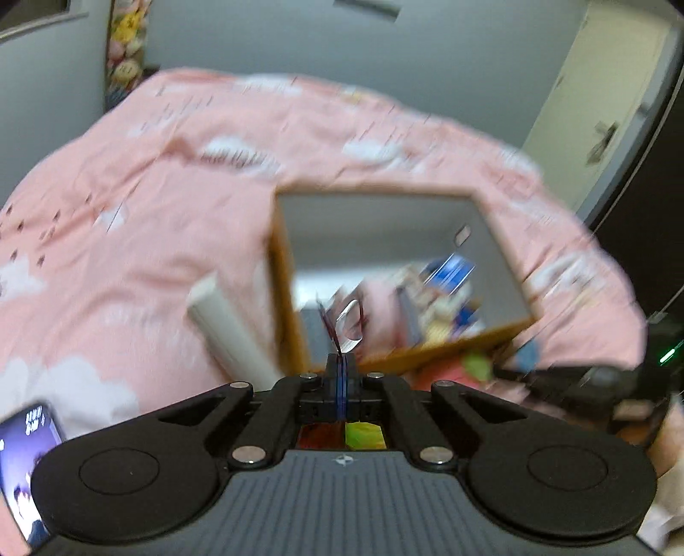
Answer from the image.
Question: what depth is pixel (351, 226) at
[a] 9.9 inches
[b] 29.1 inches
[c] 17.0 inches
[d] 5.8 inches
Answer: [c] 17.0 inches

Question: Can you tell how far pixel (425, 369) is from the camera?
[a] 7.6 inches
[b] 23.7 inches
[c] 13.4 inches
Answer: [c] 13.4 inches

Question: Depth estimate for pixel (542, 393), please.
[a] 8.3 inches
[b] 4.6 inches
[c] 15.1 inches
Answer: [a] 8.3 inches

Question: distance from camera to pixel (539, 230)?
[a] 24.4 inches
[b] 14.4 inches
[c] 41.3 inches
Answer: [a] 24.4 inches

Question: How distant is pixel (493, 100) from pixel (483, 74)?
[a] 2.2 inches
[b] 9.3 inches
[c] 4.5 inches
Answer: [b] 9.3 inches

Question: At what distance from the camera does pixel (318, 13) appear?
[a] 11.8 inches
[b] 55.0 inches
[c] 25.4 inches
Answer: [b] 55.0 inches

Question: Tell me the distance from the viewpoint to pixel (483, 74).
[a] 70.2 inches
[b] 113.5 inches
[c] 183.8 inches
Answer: [a] 70.2 inches

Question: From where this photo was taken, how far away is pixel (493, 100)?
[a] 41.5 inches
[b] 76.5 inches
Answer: [b] 76.5 inches

